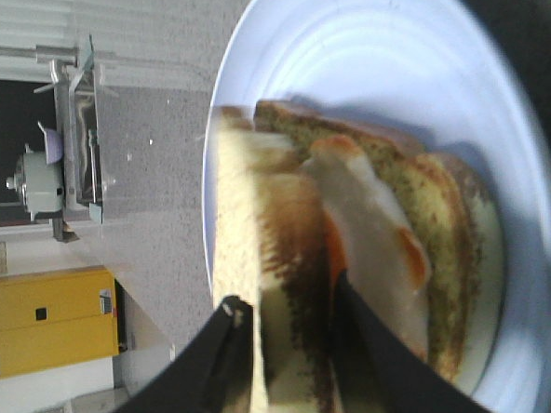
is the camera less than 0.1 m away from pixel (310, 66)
no
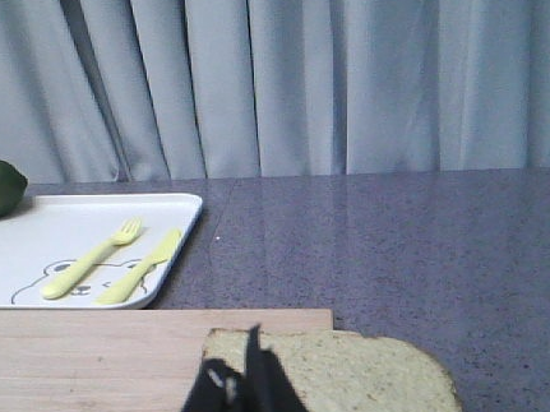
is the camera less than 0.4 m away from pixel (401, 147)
no
